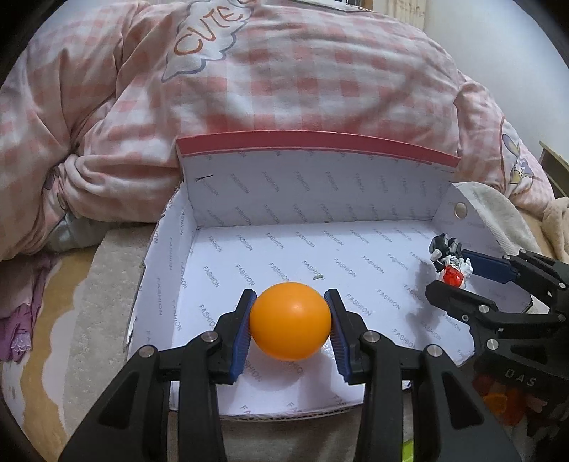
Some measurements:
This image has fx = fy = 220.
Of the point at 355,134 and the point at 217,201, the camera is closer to the point at 355,134.
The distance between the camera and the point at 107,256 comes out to 0.154 metres.
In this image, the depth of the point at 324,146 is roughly 0.159 metres.
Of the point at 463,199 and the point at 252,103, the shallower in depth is the point at 252,103.
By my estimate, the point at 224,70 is 0.133 metres from the camera.
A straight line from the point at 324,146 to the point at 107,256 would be 0.219 metres long.
